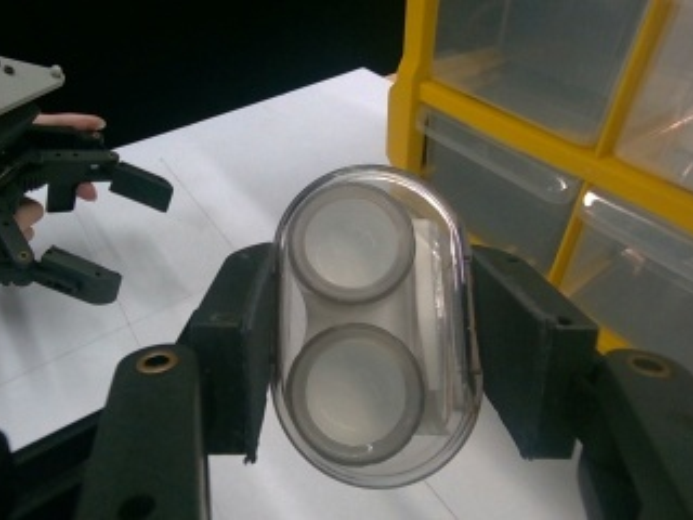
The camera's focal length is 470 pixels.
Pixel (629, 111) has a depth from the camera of 21.3 centimeters.
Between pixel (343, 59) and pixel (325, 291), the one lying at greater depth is pixel (343, 59).
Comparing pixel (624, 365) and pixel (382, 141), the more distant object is pixel (382, 141).
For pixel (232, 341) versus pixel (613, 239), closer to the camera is pixel (232, 341).
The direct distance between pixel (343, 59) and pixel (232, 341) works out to 139.5 centimeters.
